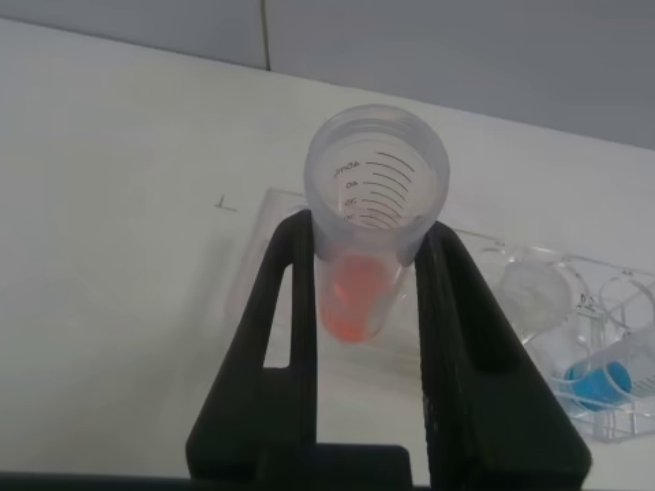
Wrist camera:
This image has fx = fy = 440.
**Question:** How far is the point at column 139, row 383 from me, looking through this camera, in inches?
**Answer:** 10.7 inches

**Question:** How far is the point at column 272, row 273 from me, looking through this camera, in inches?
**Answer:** 4.1 inches

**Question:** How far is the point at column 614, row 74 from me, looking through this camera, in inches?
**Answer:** 13.3 inches

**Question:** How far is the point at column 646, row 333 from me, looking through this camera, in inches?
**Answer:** 8.0 inches

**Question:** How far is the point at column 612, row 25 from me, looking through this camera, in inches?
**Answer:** 12.2 inches

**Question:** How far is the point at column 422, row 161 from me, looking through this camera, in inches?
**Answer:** 4.4 inches

